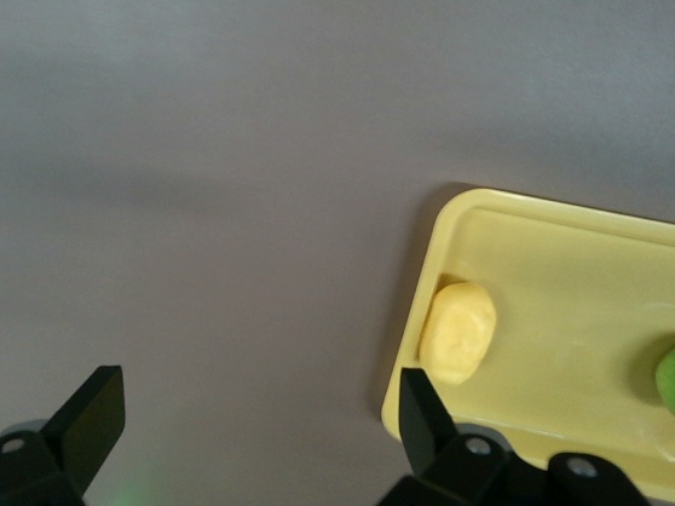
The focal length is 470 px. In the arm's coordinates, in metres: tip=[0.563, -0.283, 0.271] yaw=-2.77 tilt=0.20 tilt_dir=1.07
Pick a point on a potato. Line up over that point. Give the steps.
Potato: at (459, 329)
Where the gripper would land: (326, 225)
Offset right in the picture ≈ 0.116 m
Offset up in the picture ≈ -0.084 m
Picture right, in the arm's axes = (cos(yaw), sin(yaw)) = (cos(-2.77), sin(-2.77)) = (-0.932, -0.363)
Picture up, in the arm's axes = (-sin(yaw), cos(yaw)) = (0.363, -0.932)
Move = offset right × picture right + offset up × picture up = 0.116 × (-0.932, -0.363) + (-0.084) × (0.363, -0.932) = (-0.139, 0.036) m
New position = tip + move = (0.563, -0.283) + (-0.139, 0.036) = (0.424, -0.247) m
Length of the move = √((-0.139)² + 0.036²) = 0.144 m
Already lined up (within 0.02 m)? 0.144 ≥ 0.02, so no
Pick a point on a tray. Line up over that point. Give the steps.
Tray: at (580, 279)
Where the gripper would land: (326, 225)
Offset right in the picture ≈ 0.221 m
Offset up in the picture ≈ -0.045 m
Picture right, in the arm's axes = (cos(yaw), sin(yaw)) = (cos(-2.77), sin(-2.77)) = (-0.932, -0.363)
Picture up, in the arm's axes = (-sin(yaw), cos(yaw)) = (0.363, -0.932)
Move = offset right × picture right + offset up × picture up = 0.221 × (-0.932, -0.363) + (-0.045) × (0.363, -0.932) = (-0.222, -0.038) m
New position = tip + move = (0.563, -0.283) + (-0.222, -0.038) = (0.341, -0.321) m
Length of the move = √((-0.222)² + (-0.038)²) = 0.225 m
Already lined up (within 0.02 m)? 0.225 ≥ 0.02, so no
